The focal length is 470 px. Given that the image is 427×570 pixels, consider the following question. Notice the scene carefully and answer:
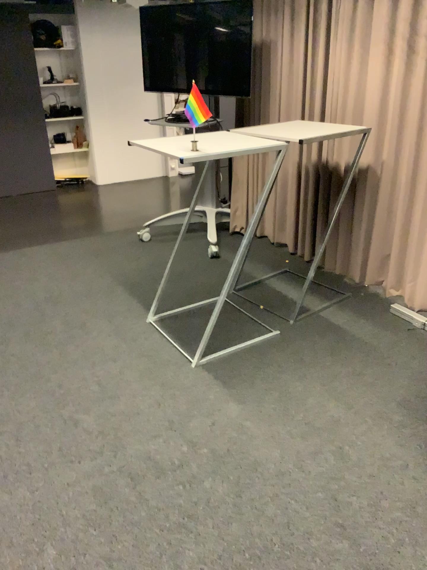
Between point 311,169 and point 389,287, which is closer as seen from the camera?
point 389,287

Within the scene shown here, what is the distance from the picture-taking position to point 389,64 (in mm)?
2783

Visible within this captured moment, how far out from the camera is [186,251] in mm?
4023

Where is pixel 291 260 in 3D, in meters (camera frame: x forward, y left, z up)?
(3.79, -0.63, 0.15)

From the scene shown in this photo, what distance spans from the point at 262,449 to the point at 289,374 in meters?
0.56

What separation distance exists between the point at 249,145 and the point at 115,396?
137 cm

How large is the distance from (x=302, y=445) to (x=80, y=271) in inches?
92.3

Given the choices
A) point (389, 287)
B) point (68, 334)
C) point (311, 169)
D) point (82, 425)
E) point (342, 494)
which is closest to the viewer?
point (342, 494)

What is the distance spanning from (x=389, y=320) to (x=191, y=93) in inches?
69.0

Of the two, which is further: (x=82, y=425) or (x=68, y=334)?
(x=68, y=334)

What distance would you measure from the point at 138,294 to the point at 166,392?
3.65 ft

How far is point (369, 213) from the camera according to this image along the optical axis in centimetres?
317

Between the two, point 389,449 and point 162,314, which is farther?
point 162,314

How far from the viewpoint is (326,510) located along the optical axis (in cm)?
169

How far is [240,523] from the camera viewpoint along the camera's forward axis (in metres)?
1.65

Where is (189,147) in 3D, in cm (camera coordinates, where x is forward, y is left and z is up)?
(222, 11, 62)

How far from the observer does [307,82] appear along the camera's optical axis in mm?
3365

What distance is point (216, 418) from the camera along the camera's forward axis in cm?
215

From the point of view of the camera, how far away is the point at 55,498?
176 centimetres

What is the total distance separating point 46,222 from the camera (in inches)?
191

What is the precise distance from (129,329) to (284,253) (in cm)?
159

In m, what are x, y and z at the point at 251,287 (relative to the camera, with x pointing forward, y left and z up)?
(3.36, -0.27, -0.06)

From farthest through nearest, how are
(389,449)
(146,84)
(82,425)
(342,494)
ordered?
(146,84) > (82,425) > (389,449) > (342,494)
